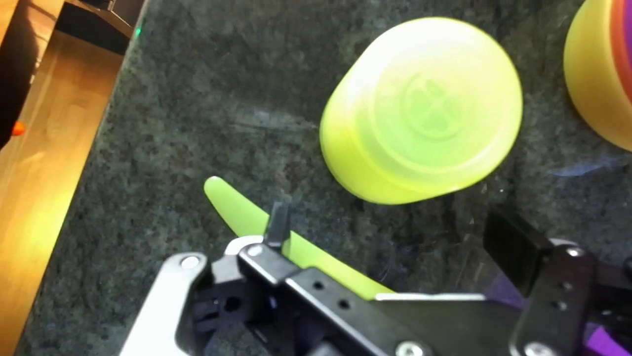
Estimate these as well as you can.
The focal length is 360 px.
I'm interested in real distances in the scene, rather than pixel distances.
Based on this photo, what's the distance between the spot at [271, 251] and the spot at [136, 325]? No need to be exact.
Answer:
43 mm
What distance separates the spot at [389, 256] from the camera? No need to be exact.
Answer:
197 mm
How far is the spot at [592, 277] from where the picture was taken? No need to be exact.
Answer:
100 mm
Can you tell how far the spot at [433, 230] is from the camera? No need to be exact.
Answer:
197 mm
How far does the camera sit from the spot at [271, 251]? No need to be exact.
Answer:
115 mm
Which is nearer to the camera, would you say: the spot at [591, 137] or the spot at [136, 325]?
Answer:
the spot at [136, 325]
So how far away from us is the spot at [426, 207] in this picture? No need to be exact.
Answer:
196 mm
Estimate the real-world distance between the spot at [592, 277] and the spot at [389, 256]. No need to be exact.
Answer:
105 mm
